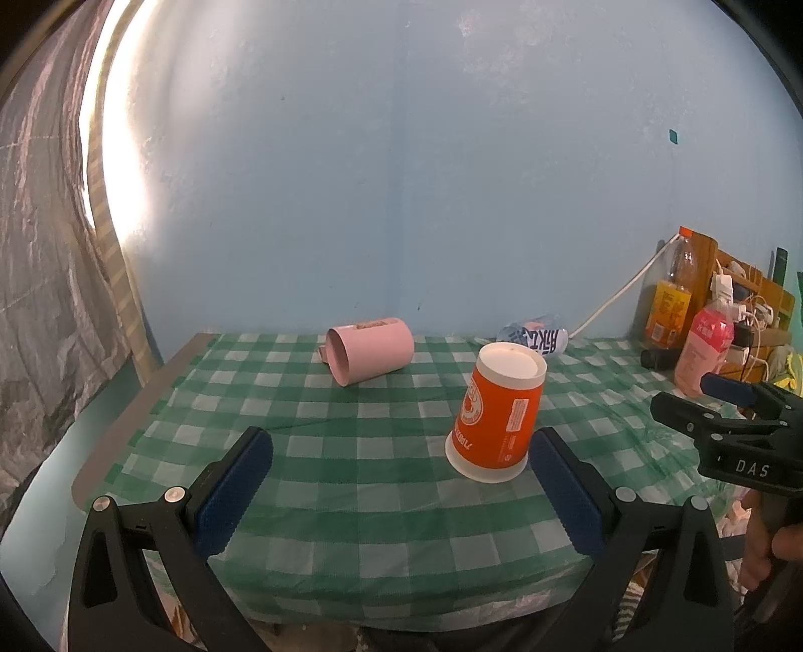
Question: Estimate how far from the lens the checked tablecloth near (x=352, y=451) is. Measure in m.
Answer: 0.286 meters.

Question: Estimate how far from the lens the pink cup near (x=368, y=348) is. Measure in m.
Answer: 0.361 meters.

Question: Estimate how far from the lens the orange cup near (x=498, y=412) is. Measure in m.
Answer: 0.234 meters.

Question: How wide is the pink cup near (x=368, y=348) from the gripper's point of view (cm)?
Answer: 6.9 centimeters.

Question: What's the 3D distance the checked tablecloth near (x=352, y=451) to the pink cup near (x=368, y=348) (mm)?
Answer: 125 millimeters.

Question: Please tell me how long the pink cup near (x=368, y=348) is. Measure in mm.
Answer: 126 millimeters.

